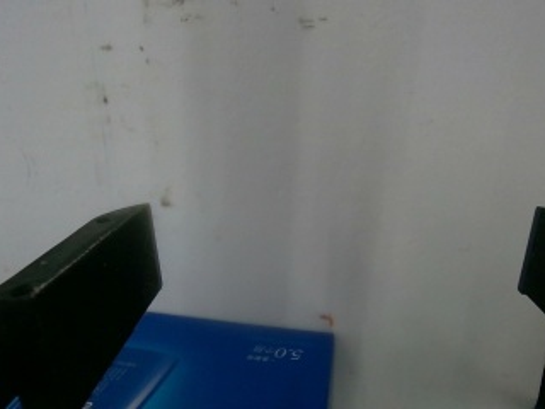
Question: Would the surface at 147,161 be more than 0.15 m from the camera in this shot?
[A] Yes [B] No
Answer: [A]

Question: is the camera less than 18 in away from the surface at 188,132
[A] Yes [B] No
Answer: [A]

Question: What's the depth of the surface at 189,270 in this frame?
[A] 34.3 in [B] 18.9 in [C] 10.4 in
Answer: [C]

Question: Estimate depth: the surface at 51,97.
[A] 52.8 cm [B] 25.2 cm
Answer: [B]

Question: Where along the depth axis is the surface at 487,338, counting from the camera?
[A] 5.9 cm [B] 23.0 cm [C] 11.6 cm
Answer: [B]

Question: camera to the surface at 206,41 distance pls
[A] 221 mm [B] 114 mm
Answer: [A]

